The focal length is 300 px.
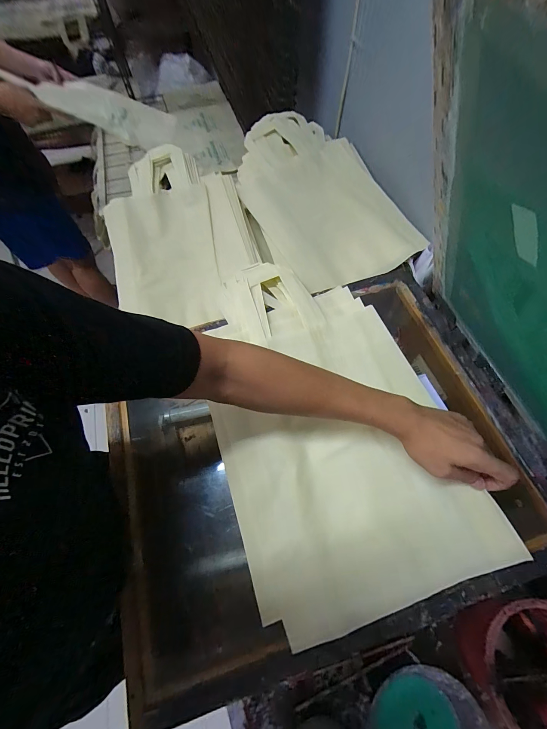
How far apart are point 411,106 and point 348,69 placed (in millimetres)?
197

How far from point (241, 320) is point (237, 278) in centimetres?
11.5

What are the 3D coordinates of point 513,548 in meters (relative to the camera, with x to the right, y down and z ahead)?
(0.270, 0.207, 0.336)

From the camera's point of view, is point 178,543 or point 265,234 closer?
point 178,543

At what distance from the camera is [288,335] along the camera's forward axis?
519 mm

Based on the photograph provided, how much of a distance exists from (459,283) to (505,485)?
0.841 feet

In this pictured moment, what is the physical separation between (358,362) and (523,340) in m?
0.226

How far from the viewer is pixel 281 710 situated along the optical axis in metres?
0.428

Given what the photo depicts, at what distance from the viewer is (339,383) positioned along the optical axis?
36.7 cm

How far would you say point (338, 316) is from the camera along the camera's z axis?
0.529 meters

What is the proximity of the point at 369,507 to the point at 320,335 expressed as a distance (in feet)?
0.876

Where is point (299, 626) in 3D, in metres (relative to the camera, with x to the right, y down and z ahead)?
(0.030, 0.304, 0.347)

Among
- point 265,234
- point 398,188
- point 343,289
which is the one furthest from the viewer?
point 398,188

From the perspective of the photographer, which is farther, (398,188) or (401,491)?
(398,188)

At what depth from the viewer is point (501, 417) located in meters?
0.459

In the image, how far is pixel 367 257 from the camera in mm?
736

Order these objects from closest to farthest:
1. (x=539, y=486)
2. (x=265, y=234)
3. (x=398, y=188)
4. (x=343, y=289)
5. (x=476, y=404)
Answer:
(x=539, y=486)
(x=476, y=404)
(x=343, y=289)
(x=265, y=234)
(x=398, y=188)

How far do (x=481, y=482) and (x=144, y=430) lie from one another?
0.536 meters

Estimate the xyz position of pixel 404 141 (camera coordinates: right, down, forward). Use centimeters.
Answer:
(38.5, -65.3, 87.7)

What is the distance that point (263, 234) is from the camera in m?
0.759

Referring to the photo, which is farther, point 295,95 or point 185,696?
point 295,95

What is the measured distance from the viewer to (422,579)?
352 mm

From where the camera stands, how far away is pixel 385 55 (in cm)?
75.6
